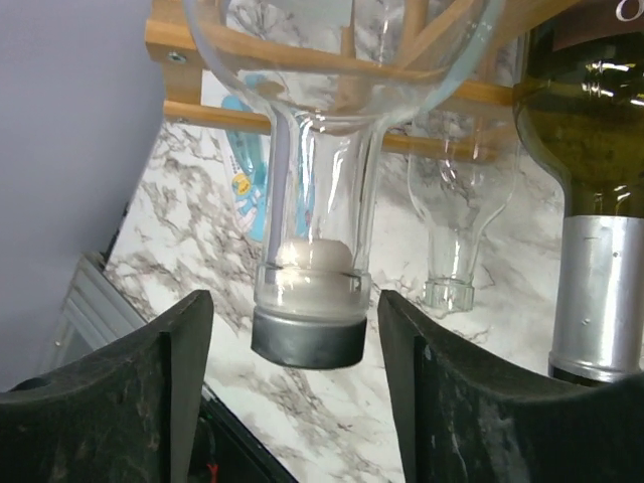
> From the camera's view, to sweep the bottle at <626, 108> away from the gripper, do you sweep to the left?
no
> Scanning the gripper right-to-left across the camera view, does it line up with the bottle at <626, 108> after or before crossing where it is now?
before
